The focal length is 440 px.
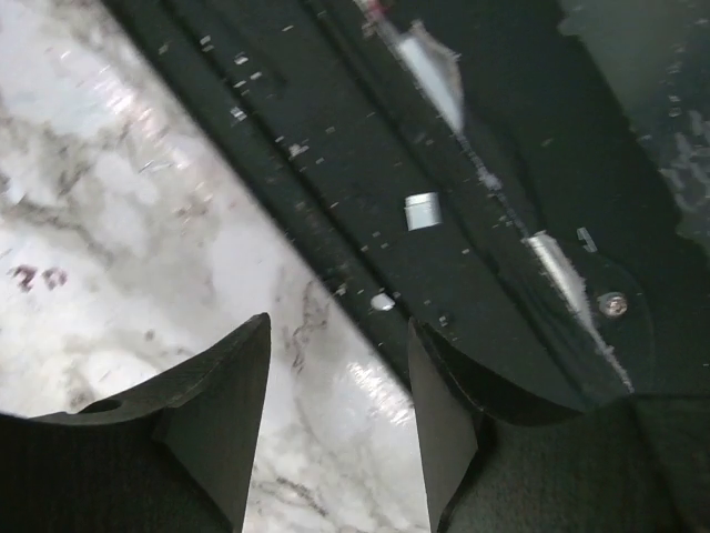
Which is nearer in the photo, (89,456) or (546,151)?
(89,456)

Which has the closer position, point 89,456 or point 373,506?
point 89,456

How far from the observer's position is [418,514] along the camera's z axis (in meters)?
0.210

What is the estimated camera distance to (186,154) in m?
0.173

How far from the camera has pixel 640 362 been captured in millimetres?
201

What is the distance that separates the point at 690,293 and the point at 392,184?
0.146 metres

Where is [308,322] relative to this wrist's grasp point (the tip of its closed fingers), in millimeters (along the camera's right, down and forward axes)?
(-15, 3, 40)

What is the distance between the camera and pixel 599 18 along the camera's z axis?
17.3 cm

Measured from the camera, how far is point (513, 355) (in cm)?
19.9

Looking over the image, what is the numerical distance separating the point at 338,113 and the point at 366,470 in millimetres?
160

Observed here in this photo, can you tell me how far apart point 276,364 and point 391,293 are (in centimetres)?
5.9

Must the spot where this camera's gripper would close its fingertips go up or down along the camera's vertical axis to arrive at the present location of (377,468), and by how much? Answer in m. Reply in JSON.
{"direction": "down", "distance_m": 0.074}

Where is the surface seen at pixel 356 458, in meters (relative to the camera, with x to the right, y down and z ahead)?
(-0.001, 0.087, 0.203)

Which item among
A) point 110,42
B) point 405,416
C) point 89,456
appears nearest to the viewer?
point 89,456

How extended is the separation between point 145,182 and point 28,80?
0.182 feet

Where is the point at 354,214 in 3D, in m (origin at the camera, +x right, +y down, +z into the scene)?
(-0.002, -0.024, 0.183)

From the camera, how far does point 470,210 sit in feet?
0.607

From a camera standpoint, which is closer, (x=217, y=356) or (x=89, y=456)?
(x=89, y=456)

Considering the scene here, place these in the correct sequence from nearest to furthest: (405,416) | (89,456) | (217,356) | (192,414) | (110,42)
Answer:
(89,456) → (192,414) → (217,356) → (110,42) → (405,416)

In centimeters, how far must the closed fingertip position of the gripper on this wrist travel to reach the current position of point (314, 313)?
4.1

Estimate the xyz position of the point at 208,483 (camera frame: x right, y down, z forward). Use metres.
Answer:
(-0.030, 0.043, 0.087)

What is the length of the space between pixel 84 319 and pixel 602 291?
0.738ft

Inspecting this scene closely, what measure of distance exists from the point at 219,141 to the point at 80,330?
99mm

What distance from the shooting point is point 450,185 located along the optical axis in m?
0.183

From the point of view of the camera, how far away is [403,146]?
0.585 feet

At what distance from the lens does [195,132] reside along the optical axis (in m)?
0.172

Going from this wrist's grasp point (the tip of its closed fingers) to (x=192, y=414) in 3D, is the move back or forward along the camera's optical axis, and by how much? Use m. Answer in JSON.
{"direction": "back", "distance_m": 0.070}
